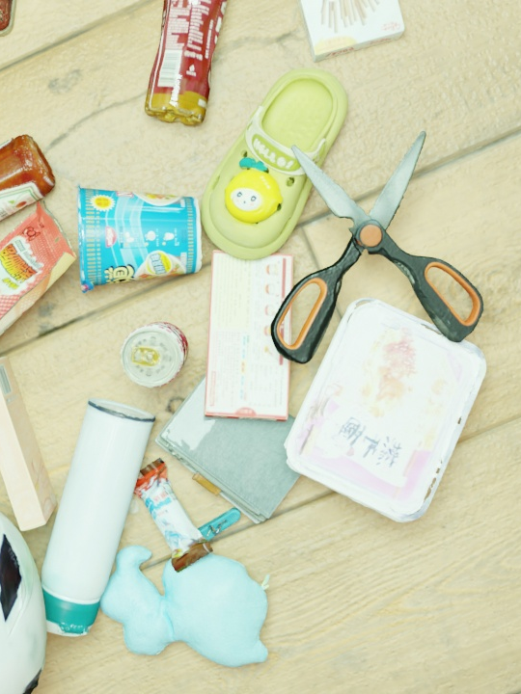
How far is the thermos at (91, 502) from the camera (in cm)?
84.2
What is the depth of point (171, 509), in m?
0.832
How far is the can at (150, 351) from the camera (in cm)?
79.3
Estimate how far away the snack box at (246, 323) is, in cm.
82.2
